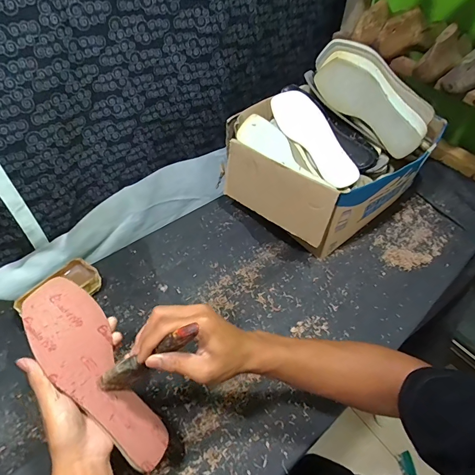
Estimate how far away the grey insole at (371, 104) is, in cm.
69.2
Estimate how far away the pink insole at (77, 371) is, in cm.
39.8
